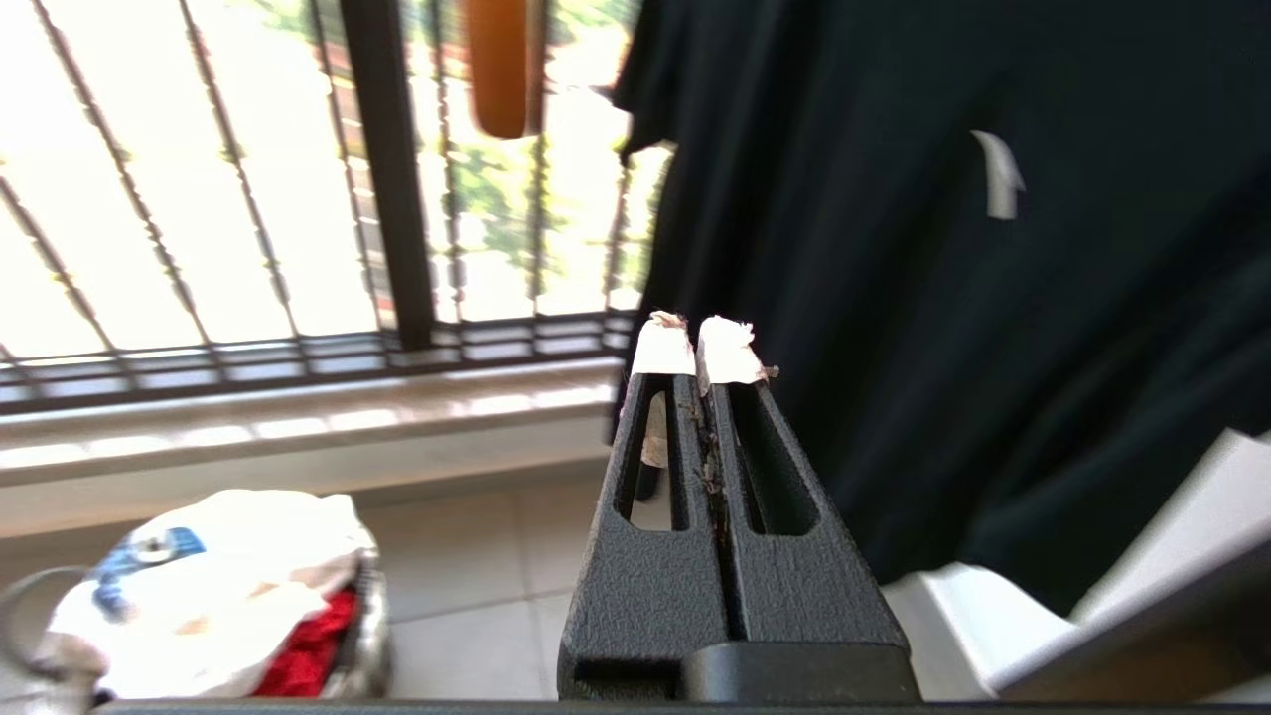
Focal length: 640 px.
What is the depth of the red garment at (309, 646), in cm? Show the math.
Actual span ≈ 6.4 cm
Endpoints: (290, 634), (332, 660)
Span in pixels = √((332 - 290)² + (660 - 634)²) = 49 px
Depth = focal length · actual span / span in pixels = 640 · 6.4 / 49 = 83.6 cm
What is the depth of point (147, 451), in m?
1.056
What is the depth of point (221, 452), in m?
1.097
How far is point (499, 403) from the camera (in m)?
1.205
